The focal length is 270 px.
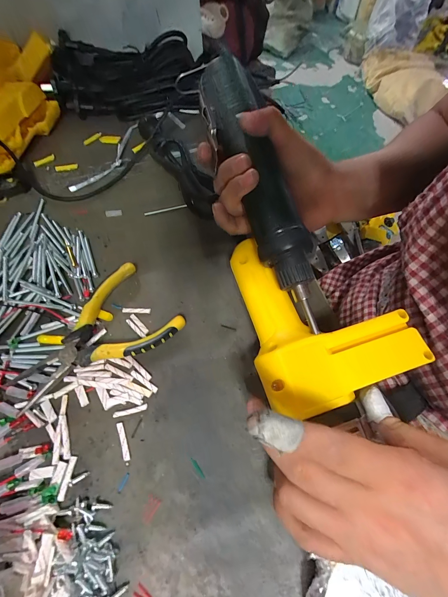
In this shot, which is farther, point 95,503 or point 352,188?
point 352,188

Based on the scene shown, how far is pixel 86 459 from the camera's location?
20.7cm

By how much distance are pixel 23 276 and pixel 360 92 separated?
2.15 m

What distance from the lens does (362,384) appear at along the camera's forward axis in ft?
0.59

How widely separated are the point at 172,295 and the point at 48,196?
0.766 feet

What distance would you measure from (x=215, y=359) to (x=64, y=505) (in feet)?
0.50

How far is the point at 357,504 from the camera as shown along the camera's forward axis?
13.2 cm

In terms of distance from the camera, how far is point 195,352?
0.797 feet

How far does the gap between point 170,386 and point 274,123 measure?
0.23m

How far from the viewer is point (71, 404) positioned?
0.741 ft

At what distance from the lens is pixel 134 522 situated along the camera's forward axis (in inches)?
7.40

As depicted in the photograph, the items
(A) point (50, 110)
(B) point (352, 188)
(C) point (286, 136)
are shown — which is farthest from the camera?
(A) point (50, 110)

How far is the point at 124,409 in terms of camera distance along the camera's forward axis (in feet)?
0.73

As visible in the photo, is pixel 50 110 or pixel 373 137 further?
pixel 373 137

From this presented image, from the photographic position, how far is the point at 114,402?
0.730ft

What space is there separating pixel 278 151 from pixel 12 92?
0.42 m

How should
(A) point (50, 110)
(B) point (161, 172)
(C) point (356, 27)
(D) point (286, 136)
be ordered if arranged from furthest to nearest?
(C) point (356, 27)
(A) point (50, 110)
(B) point (161, 172)
(D) point (286, 136)

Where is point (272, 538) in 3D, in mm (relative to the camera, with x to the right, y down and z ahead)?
(33, 163, 180)

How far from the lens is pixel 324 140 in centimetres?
156.7

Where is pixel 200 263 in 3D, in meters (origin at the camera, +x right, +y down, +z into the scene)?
(-0.026, -0.039, 0.292)

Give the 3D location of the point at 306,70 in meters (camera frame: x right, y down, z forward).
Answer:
(0.621, -1.722, 1.999)

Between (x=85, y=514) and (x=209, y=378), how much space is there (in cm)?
12.7

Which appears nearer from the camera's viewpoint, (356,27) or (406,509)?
(406,509)
